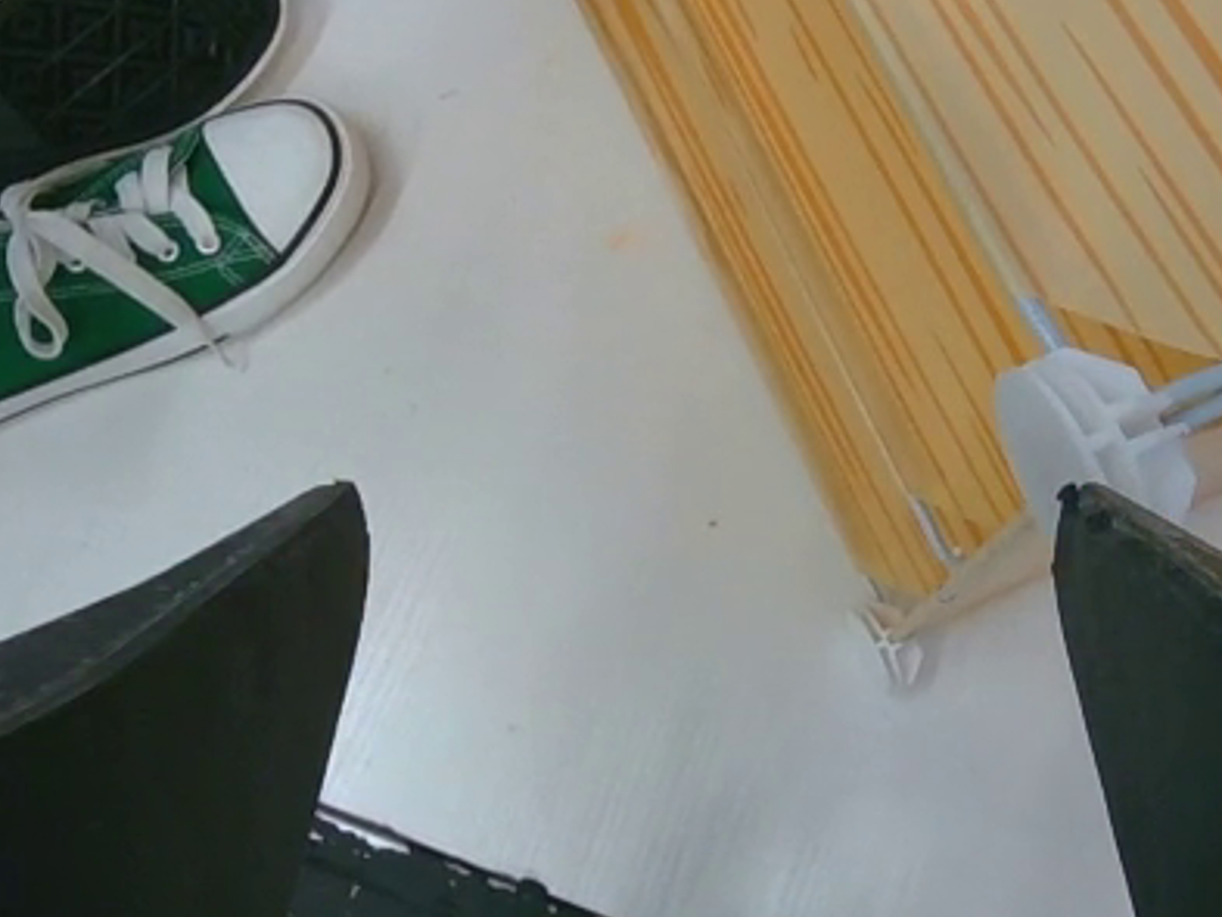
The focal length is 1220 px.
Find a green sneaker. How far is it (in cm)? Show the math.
Pixel: (116, 265)
Endpoints: (14, 186), (82, 390)
Apparent size = √((82 - 14)² + (390 - 186)²) = 215 px
Actual size ≈ 8.7 cm
Depth = focal length × actual size / apparent size = 1220 × 8.7 / 215 = 49.4 cm
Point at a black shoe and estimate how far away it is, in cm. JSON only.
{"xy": [132, 35], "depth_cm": 50.8}
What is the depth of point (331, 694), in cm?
13.4
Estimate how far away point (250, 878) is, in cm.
11.1
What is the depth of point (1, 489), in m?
0.51
